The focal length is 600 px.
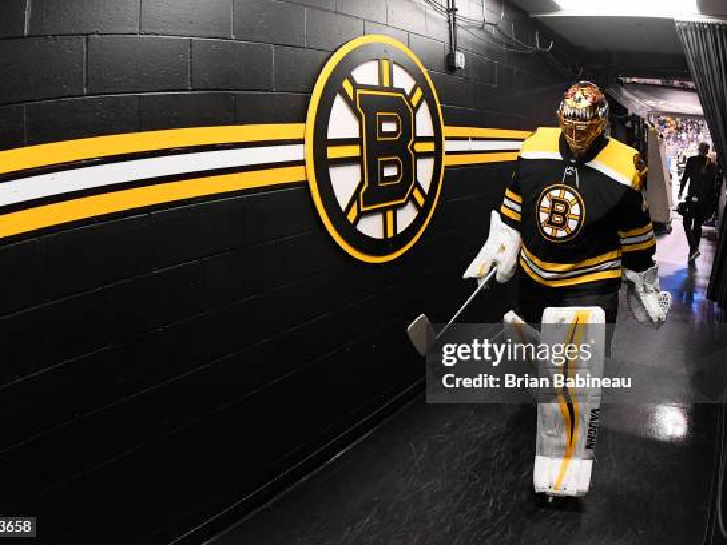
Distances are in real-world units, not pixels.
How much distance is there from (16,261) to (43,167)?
240mm

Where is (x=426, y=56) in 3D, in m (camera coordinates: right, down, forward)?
(0.34, -1.14, 3.19)

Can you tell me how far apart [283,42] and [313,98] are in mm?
234

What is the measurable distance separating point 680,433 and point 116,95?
271cm

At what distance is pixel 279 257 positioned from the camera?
225 cm

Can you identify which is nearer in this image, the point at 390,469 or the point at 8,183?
the point at 8,183

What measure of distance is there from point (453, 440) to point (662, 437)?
0.94m

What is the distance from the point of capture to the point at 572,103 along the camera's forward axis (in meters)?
2.25

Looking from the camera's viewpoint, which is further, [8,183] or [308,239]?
[308,239]

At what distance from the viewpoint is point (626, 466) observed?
2.53 meters

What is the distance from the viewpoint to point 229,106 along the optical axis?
1976 mm

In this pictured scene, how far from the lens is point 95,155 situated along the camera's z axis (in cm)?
159

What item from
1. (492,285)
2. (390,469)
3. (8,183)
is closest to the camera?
(8,183)

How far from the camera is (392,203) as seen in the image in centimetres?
289

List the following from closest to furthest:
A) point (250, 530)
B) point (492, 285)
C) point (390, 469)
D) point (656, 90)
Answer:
point (250, 530) → point (390, 469) → point (492, 285) → point (656, 90)

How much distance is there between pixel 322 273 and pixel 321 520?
3.11 feet

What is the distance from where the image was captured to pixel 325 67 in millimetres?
2380

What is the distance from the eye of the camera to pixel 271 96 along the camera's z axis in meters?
2.14

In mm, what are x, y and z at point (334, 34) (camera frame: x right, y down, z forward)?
(-117, -969, 2444)

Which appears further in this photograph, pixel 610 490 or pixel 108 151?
pixel 610 490

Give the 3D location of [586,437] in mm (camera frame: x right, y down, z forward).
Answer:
(827, 614, 2254)

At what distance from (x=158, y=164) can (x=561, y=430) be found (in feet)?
5.60

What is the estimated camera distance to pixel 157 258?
1.80 meters
